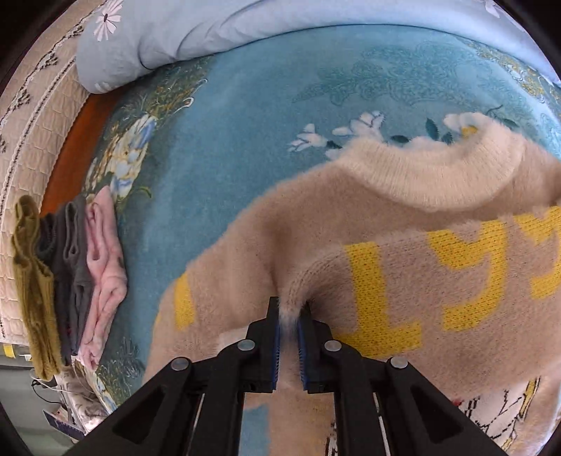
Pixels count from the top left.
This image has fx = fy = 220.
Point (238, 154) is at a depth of 20.0 centimeters.
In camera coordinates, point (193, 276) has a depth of 15.4 centimeters.
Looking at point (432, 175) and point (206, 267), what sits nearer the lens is point (432, 175).
